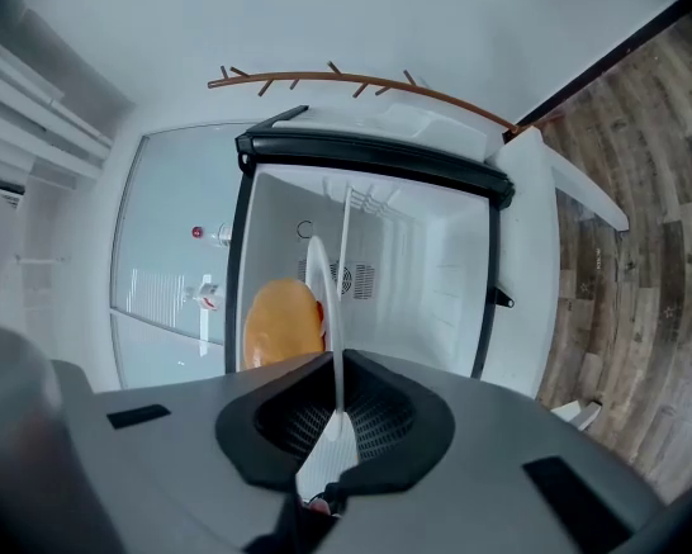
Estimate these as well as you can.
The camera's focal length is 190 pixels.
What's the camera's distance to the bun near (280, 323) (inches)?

Roughly 5.0 inches.

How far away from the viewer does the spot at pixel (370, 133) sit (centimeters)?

Roughly 23.4 centimeters.

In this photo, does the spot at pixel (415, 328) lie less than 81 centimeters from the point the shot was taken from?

Yes.

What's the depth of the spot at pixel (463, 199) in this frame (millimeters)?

Roughly 299 millimeters.

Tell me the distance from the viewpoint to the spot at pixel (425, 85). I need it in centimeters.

Roughly 61.1 centimeters.

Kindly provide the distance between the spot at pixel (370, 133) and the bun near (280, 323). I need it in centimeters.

Roughly 27.6 centimeters.

